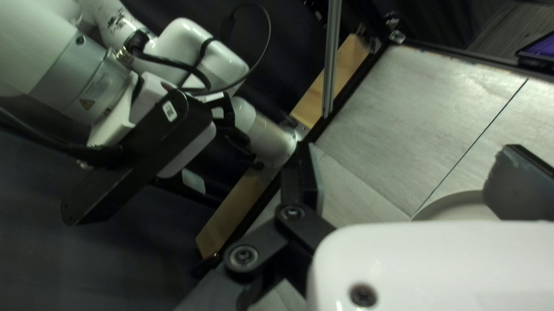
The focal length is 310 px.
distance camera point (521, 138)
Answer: Somewhere near 19.5 inches.
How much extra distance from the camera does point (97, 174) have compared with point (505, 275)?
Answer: Looks like 8.4 inches.
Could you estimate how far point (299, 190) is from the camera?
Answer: 4.5 inches, roughly.
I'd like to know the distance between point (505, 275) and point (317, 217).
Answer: Around 2.0 inches.
